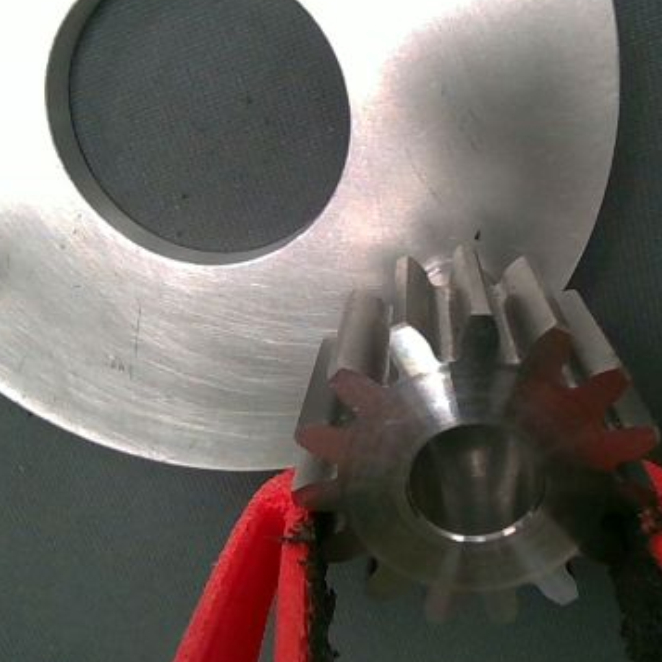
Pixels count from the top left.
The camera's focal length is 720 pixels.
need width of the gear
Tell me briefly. I'd say 0.040 meters.
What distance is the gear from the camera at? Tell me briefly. It's roughly 0.080 meters from the lens.
